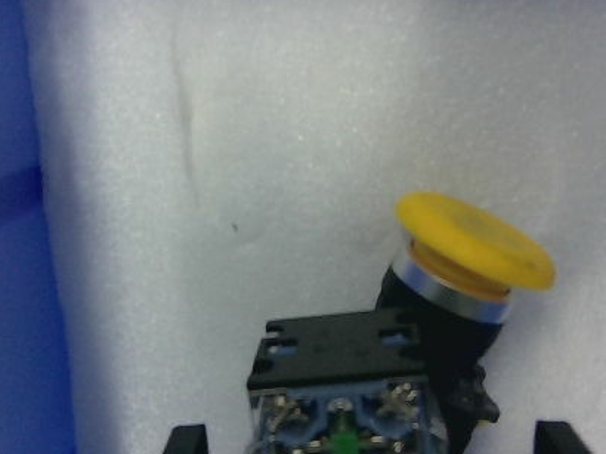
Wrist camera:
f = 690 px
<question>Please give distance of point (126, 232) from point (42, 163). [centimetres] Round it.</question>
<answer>About 3cm</answer>
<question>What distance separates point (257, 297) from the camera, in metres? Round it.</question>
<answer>About 0.18m</answer>
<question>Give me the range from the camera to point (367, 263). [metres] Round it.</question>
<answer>About 0.18m</answer>
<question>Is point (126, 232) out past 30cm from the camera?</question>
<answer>No</answer>
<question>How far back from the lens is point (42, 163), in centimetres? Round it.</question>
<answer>About 18cm</answer>
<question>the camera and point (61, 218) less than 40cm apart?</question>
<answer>Yes</answer>
